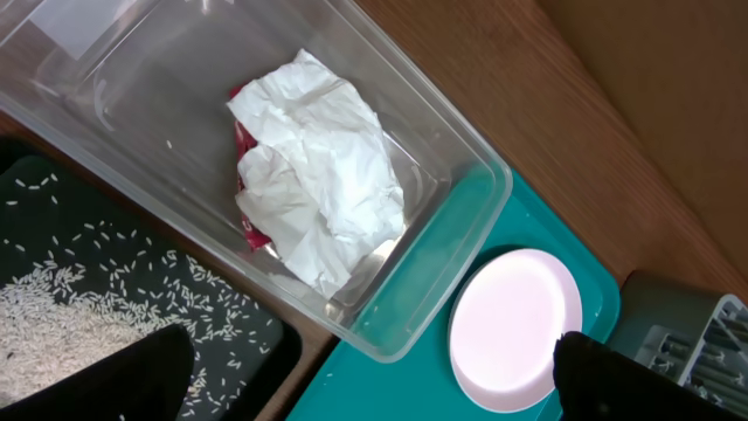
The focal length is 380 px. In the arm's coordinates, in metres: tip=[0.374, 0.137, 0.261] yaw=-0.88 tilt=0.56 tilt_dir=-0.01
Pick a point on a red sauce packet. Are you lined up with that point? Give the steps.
Red sauce packet: at (249, 228)
Spot straight below the gripper: (271, 244)
Offset right in the picture ≈ -0.016 m
Offset up in the picture ≈ 0.012 m
Picture right, in the arm's axes = (cos(yaw), sin(yaw)) = (cos(-0.88), sin(-0.88)) = (0.637, -0.771)
Picture up, in the arm's axes = (-sin(yaw), cos(yaw)) = (0.771, 0.637)
Move = offset right × picture right + offset up × picture up = -0.016 × (0.637, -0.771) + 0.012 × (0.771, 0.637) = (-0.001, 0.020) m
New position = tip + move = (0.374, 0.137) + (-0.001, 0.020) = (0.373, 0.157) m
Distance to move = √((-0.001)² + 0.020²) = 0.02002 m
Lined up (within 0.02 m)? 0.02002 ≥ 0.02, so no
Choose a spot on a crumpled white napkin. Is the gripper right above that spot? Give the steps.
Crumpled white napkin: at (321, 170)
Spot straight below the gripper: (271, 244)
Offset right in the picture ≈ 0.038 m
Offset up in the picture ≈ 0.059 m
Picture right, in the arm's axes = (cos(yaw), sin(yaw)) = (cos(-0.88), sin(-0.88)) = (0.637, -0.771)
Picture up, in the arm's axes = (-sin(yaw), cos(yaw)) = (0.771, 0.637)
Move = offset right × picture right + offset up × picture up = 0.038 × (0.637, -0.771) + 0.059 × (0.771, 0.637) = (0.070, 0.008) m
New position = tip + move = (0.374, 0.137) + (0.070, 0.008) = (0.444, 0.145) m
Distance to move = √(0.070² + 0.008²) = 0.070 m
Lined up (within 0.02 m)? 0.070 ≥ 0.02, so no
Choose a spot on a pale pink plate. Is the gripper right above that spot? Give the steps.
Pale pink plate: at (514, 328)
Spot straight below the gripper: (271, 244)
Offset right in the picture ≈ 0.282 m
Offset up in the picture ≈ -0.114 m
Picture right, in the arm's axes = (cos(yaw), sin(yaw)) = (cos(-0.88), sin(-0.88)) = (0.637, -0.771)
Picture up, in the arm's axes = (-sin(yaw), cos(yaw)) = (0.771, 0.637)
Move = offset right × picture right + offset up × picture up = 0.282 × (0.637, -0.771) + (-0.114) × (0.771, 0.637) = (0.092, -0.290) m
New position = tip + move = (0.374, 0.137) + (0.092, -0.290) = (0.466, -0.153) m
Distance to move = √(0.092² + (-0.290)²) = 0.304 m
Lined up (within 0.02 m)? 0.304 ≥ 0.02, so no
